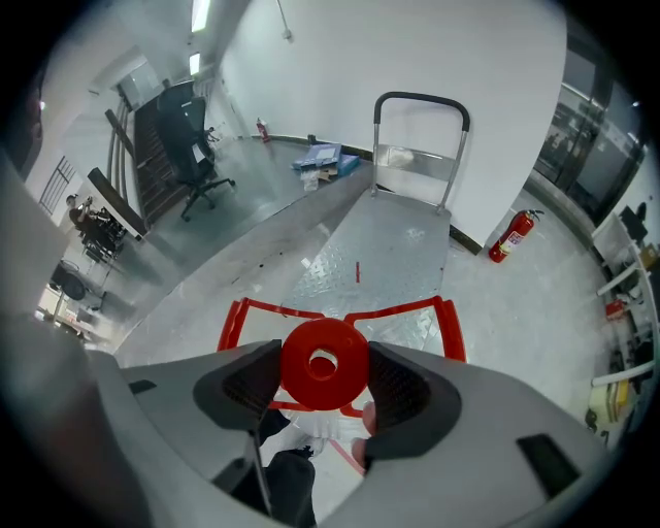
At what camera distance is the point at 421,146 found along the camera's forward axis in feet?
2.472

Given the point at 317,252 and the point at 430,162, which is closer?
the point at 430,162

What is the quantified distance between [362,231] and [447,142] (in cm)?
72.8

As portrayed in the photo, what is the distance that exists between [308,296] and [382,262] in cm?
39.1

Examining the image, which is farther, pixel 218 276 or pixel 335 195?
pixel 335 195

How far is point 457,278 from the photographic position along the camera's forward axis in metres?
0.839

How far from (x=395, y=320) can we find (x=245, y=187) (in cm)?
157.4

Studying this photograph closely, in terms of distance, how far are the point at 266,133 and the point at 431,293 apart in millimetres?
3224

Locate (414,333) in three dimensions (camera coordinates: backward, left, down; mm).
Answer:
(-554, -338, 273)

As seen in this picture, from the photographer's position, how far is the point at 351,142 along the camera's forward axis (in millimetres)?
1173

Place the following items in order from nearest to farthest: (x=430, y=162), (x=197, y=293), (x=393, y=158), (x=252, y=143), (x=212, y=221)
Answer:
(x=430, y=162) < (x=393, y=158) < (x=197, y=293) < (x=212, y=221) < (x=252, y=143)

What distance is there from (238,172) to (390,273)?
77.60 inches

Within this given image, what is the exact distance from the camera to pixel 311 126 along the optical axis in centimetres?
135.5

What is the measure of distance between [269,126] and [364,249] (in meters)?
2.707

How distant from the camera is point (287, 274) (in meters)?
1.015

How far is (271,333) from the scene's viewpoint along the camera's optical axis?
0.823 m

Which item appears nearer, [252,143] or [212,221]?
[212,221]

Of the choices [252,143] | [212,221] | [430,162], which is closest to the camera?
[430,162]

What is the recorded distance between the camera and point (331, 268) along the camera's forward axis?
77.1cm

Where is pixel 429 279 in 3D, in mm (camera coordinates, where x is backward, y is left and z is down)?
(-665, -472, 68)

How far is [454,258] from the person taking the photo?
917mm

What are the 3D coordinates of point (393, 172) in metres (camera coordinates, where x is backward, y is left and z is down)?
(-1.039, -0.484, -0.709)

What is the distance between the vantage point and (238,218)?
99.9cm
